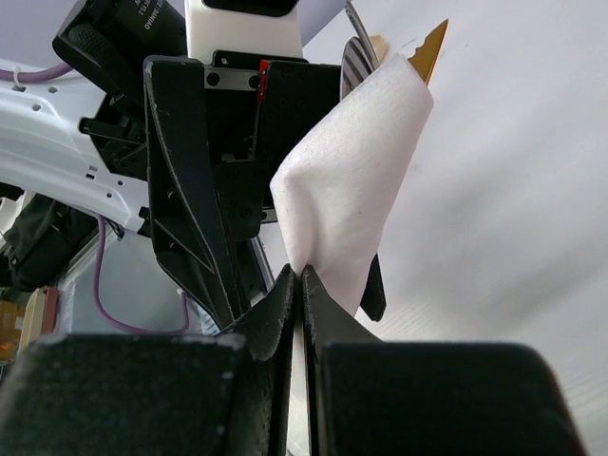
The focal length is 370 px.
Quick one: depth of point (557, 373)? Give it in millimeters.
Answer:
I'd say 267 millimeters.
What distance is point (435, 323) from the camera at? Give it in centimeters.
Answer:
Looks like 33.2 centimeters.
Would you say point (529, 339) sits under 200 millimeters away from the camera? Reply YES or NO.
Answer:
NO.
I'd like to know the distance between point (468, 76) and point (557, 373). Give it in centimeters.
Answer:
Around 31.8 centimeters, point to point.
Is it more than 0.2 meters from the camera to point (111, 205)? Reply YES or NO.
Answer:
YES.
